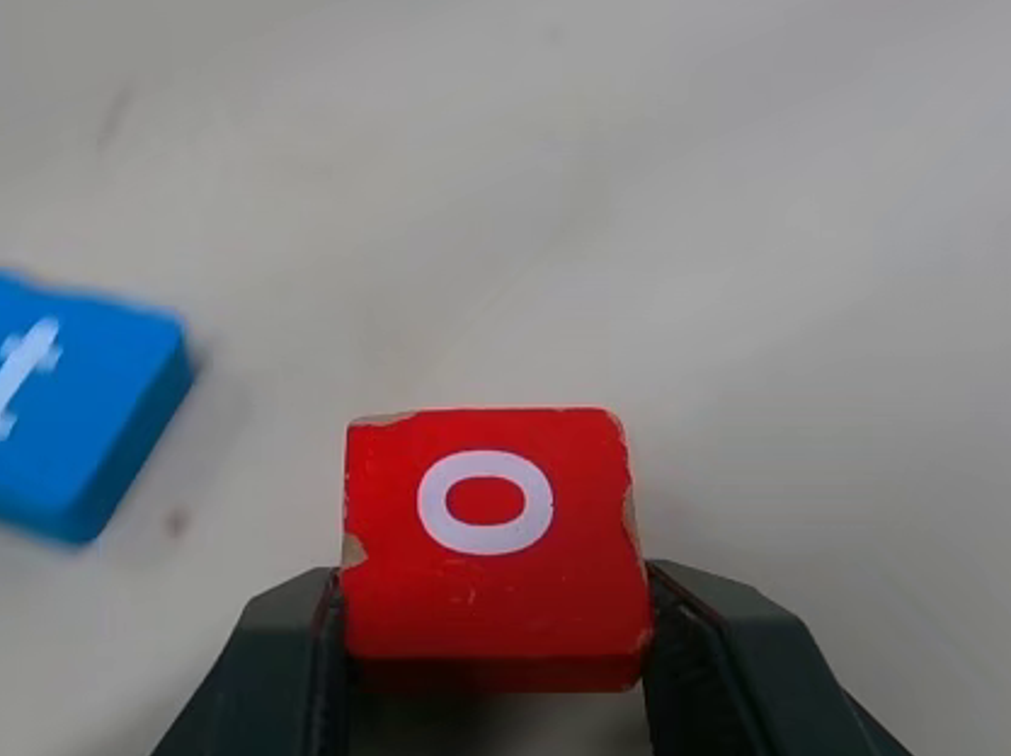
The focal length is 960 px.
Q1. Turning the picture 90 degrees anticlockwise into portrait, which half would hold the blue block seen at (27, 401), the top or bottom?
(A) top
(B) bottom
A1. B

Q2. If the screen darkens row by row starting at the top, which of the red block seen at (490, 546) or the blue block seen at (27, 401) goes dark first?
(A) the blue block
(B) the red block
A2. A

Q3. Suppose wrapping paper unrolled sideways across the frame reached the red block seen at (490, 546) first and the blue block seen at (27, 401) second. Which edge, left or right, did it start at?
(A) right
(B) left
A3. A

